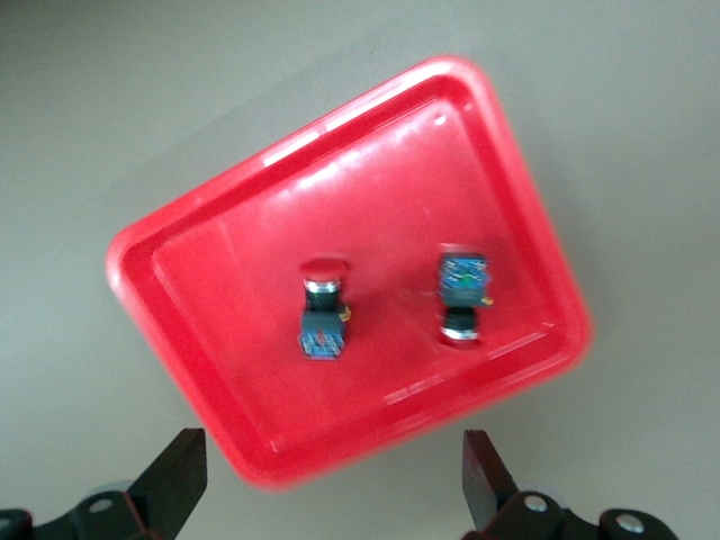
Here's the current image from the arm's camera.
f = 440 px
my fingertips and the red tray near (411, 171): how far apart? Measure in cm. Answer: ~24.0cm
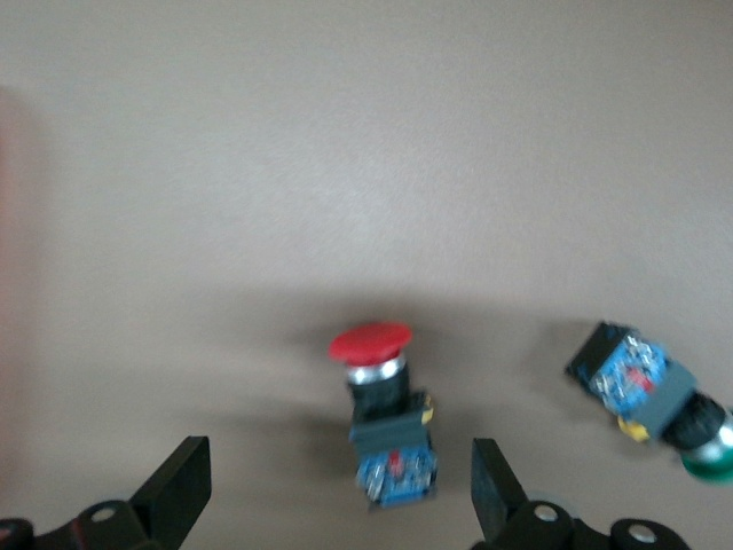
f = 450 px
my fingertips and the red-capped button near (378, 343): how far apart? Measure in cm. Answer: ~5.0cm
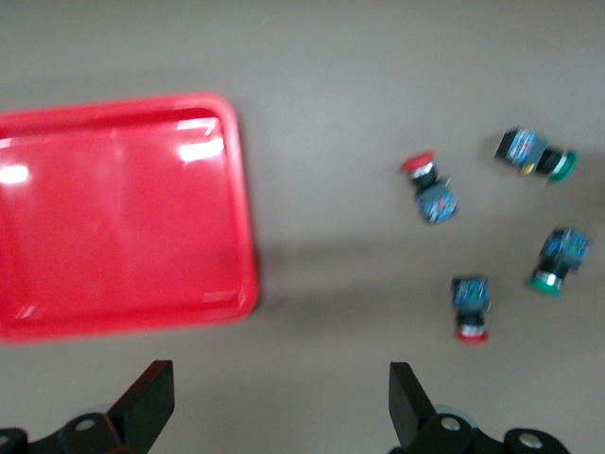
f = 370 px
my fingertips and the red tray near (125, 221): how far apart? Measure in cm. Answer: ~35.9cm
